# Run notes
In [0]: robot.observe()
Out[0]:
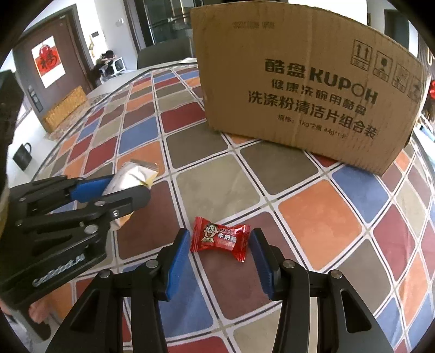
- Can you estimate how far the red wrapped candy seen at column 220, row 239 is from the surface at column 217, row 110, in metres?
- Close to 0.131 metres.
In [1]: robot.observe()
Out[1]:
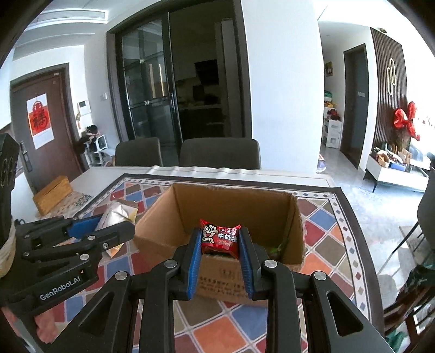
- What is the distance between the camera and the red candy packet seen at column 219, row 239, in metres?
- It's 0.108 metres away.
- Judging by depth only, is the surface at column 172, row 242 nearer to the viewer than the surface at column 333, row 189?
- yes
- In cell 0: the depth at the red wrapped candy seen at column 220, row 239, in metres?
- Somewhere near 0.113 metres.
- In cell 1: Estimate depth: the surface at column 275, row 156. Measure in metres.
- Approximately 1.370 metres.
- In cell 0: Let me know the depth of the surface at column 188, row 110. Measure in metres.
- I'd estimate 0.249 metres.
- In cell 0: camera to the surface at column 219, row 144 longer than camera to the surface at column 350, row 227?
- yes
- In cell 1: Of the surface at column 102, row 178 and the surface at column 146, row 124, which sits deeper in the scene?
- It would be the surface at column 146, row 124.
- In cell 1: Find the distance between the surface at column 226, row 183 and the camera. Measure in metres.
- Approximately 0.599 metres.
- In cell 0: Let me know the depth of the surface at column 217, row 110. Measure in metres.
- 0.168 metres, roughly.
